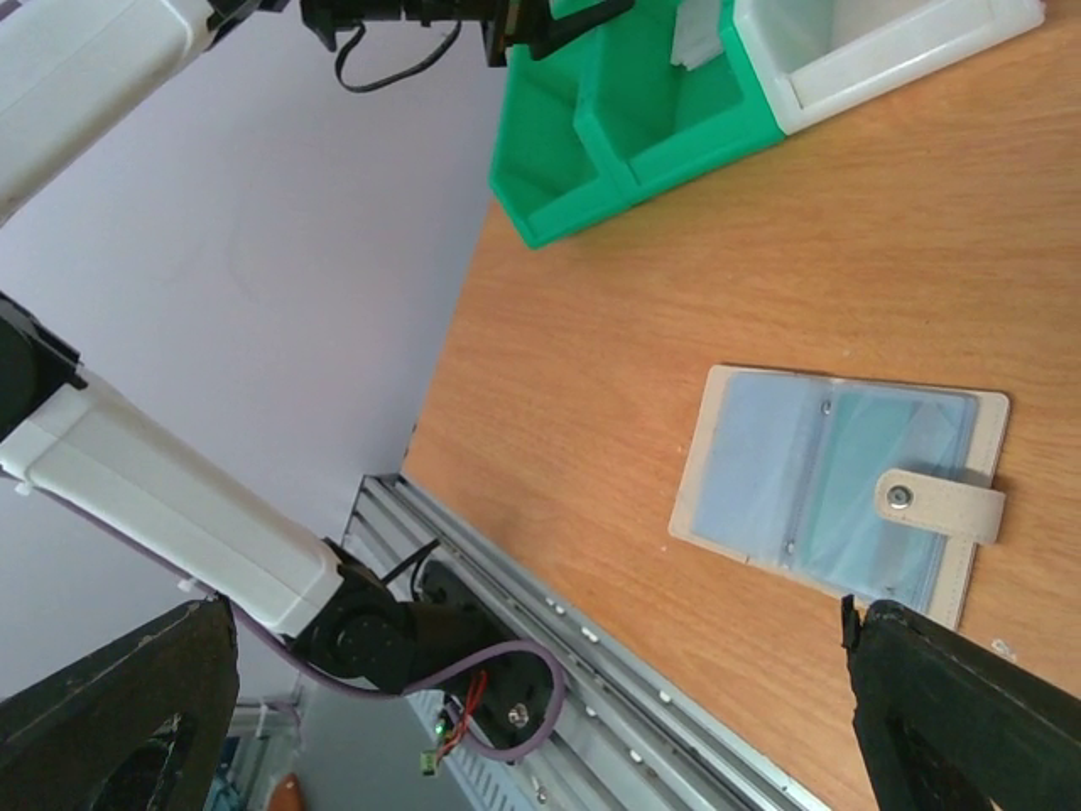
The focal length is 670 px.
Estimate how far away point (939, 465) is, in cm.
28.0
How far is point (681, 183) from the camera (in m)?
0.468
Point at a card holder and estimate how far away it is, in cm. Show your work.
Pixel: (794, 451)
Endpoints: (811, 581), (859, 382)
Size in pixels = sqrt((859 - 811)**2 + (581 - 382)**2) = 205 px
Actual size ~ 9.8 cm
Depth = focal length * actual size / size in pixels = 670 * 9.8 / 205 = 32.0 cm
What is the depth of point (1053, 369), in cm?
26.2
